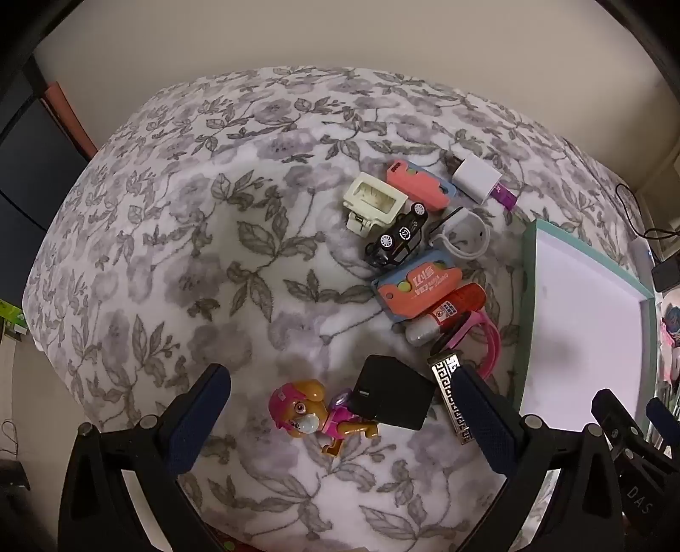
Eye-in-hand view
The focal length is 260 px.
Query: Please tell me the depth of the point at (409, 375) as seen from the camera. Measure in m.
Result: The camera is separated from the point at (409, 375) by 0.158 meters.
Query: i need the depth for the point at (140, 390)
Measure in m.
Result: The z-distance from the camera to the point at (140, 390) is 0.193 meters.
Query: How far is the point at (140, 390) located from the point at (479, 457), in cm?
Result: Measured in 3D, the distance from the point at (140, 390) to the point at (479, 457) is 32.3 centimeters.
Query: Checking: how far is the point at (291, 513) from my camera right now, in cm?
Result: The camera is separated from the point at (291, 513) by 15.6 centimeters.
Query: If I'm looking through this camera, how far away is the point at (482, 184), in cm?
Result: The distance from the camera to the point at (482, 184) is 22.4 centimeters.
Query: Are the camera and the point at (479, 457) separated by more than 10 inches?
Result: no
